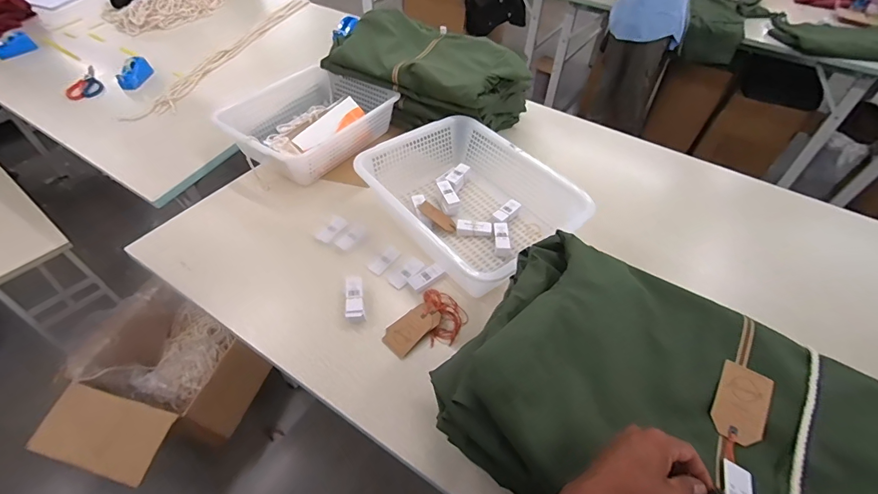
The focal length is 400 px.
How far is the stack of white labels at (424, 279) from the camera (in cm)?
87.6
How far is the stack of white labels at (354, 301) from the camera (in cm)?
82.6
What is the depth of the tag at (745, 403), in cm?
52.0
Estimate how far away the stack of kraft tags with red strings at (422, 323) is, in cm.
80.3
